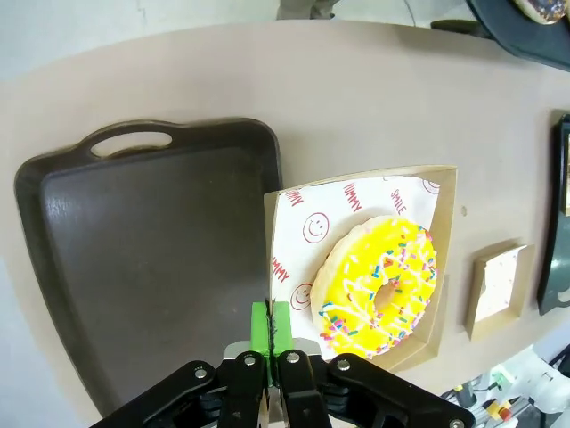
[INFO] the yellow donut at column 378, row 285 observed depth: 172mm
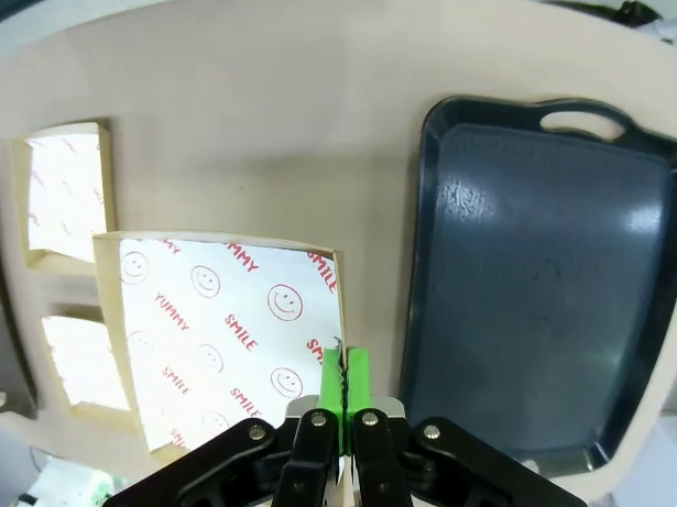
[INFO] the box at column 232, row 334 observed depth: 151mm
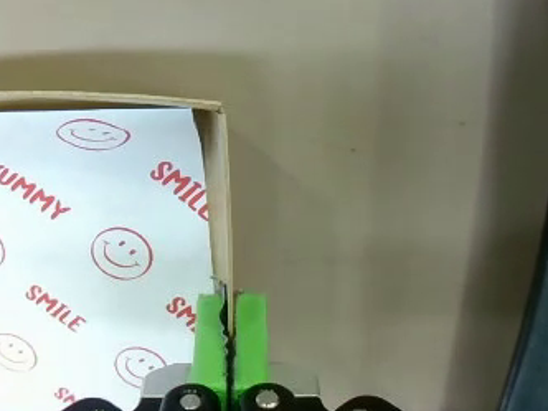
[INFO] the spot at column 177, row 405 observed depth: 106mm
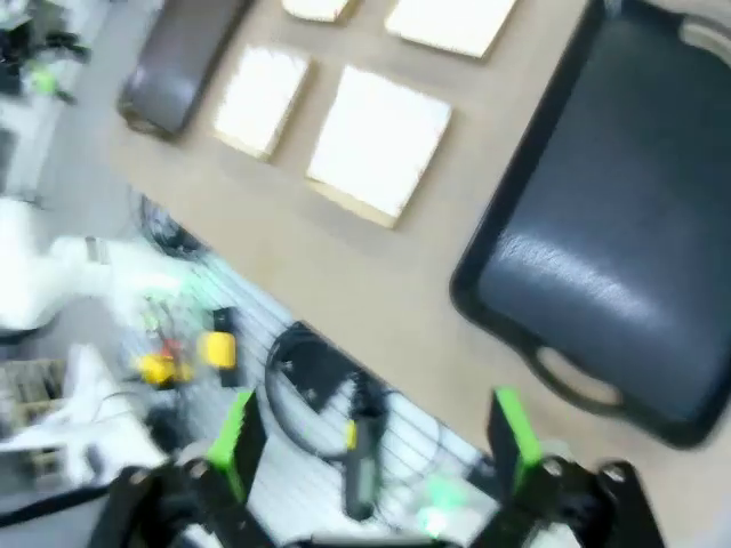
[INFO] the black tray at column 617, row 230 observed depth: 322mm
